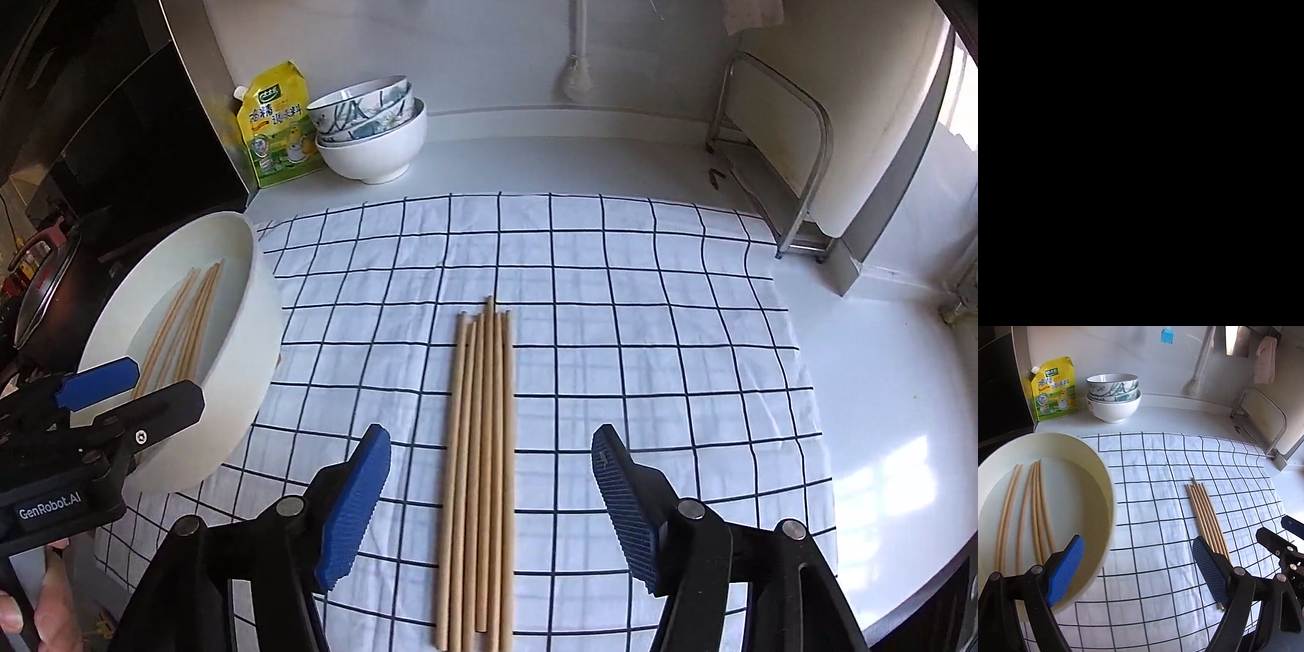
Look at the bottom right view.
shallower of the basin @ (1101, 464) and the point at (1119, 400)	The basin @ (1101, 464).
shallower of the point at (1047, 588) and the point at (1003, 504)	The point at (1047, 588).
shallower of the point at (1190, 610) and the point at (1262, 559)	The point at (1190, 610).
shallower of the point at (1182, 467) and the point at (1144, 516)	The point at (1144, 516).
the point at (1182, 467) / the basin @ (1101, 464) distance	18.0 cm.
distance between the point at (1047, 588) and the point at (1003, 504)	24.7 cm.
